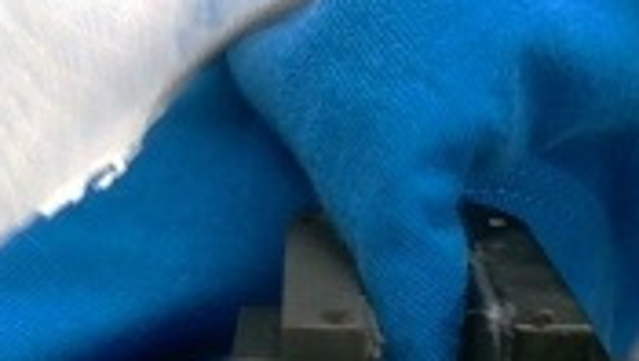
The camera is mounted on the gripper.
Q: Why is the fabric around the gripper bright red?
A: It's blue, not red.
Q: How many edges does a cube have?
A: A cube has 12 edges.
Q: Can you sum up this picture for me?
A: It is a blurry close-up of blue fabric bunched up around the dark jaws of a gripper, with a pale surface in the top left corner.
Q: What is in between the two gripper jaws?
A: A fold of the fabric is between the two jaws.
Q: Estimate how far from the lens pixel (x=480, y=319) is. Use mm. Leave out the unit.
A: 80
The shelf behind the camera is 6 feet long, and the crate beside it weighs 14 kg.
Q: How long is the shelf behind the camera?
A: The shelf is 6 feet long.
